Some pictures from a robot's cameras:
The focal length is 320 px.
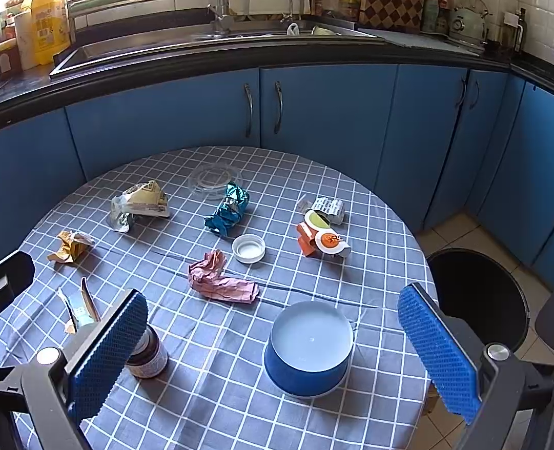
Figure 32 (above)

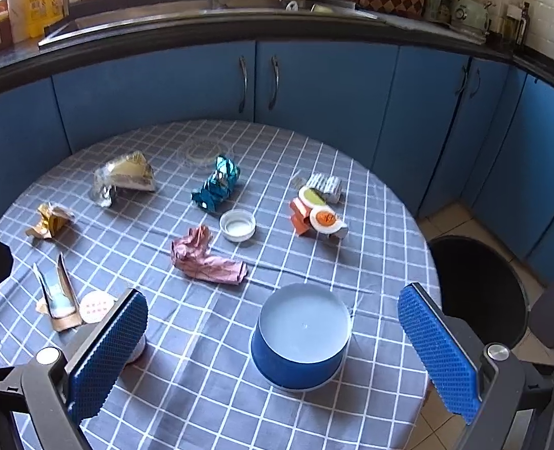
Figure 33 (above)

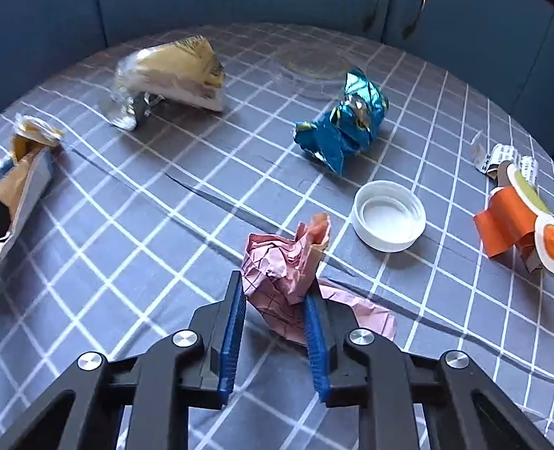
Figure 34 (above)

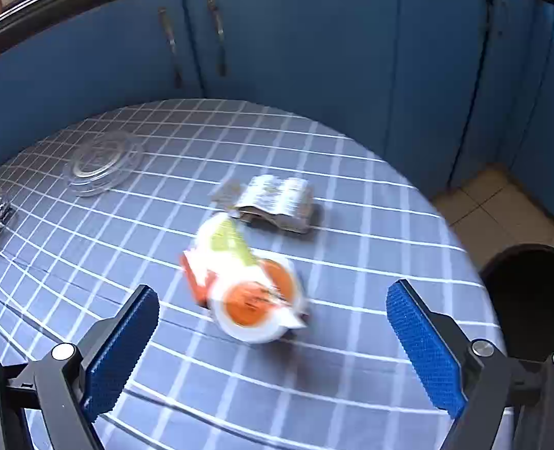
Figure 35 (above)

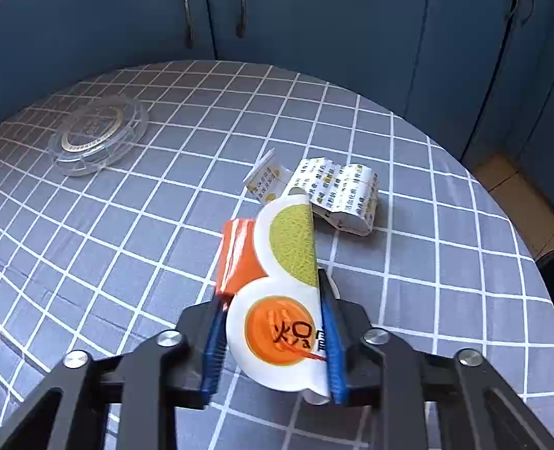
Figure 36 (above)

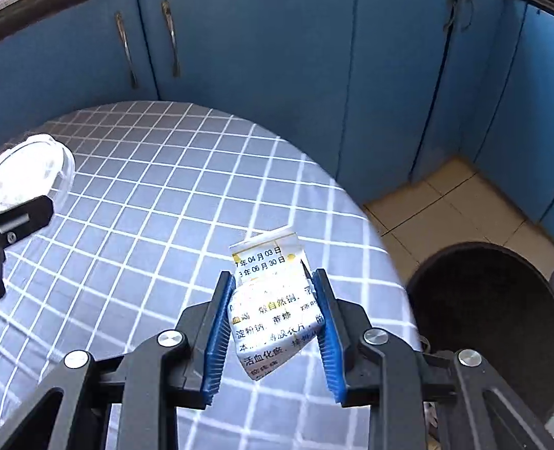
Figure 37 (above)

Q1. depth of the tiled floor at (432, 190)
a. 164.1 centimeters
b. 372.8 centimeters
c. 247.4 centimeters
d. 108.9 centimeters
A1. d

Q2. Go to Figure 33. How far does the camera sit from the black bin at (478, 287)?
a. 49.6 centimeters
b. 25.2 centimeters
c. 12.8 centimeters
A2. a

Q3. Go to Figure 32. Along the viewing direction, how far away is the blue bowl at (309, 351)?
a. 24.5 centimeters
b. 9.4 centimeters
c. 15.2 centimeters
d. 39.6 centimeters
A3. a

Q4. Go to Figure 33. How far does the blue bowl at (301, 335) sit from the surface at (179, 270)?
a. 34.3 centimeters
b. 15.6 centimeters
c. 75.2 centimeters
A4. b

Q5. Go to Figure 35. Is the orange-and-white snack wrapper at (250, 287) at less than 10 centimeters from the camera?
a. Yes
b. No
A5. b

